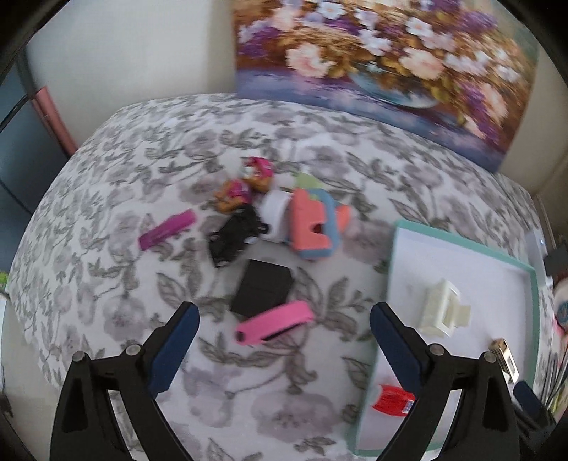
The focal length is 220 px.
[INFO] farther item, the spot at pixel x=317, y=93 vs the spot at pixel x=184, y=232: The spot at pixel x=317, y=93.
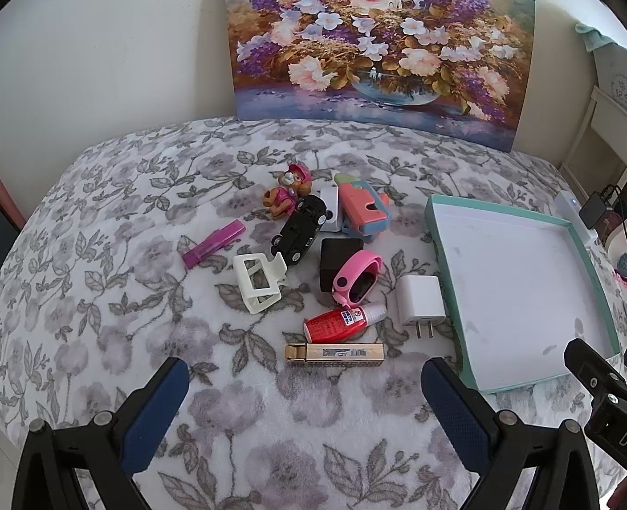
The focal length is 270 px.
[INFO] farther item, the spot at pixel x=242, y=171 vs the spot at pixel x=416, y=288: The spot at pixel x=242, y=171.
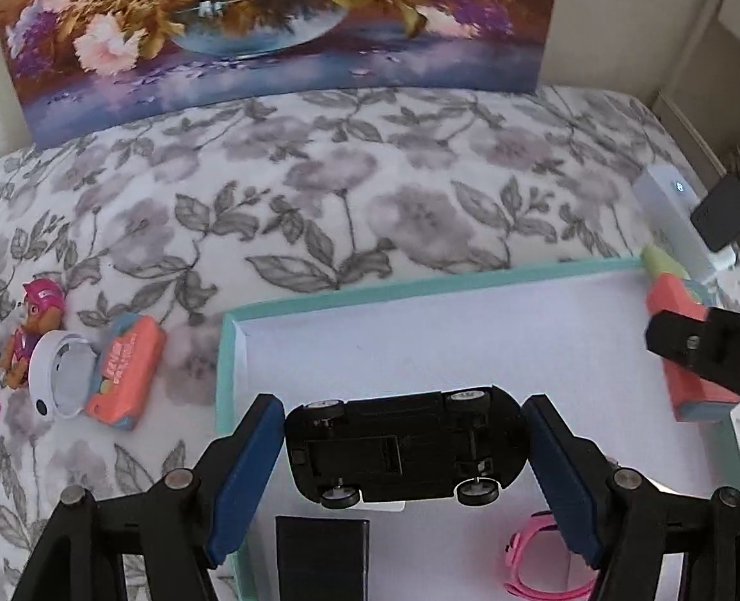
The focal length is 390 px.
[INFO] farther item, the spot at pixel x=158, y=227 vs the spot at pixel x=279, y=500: The spot at pixel x=158, y=227.
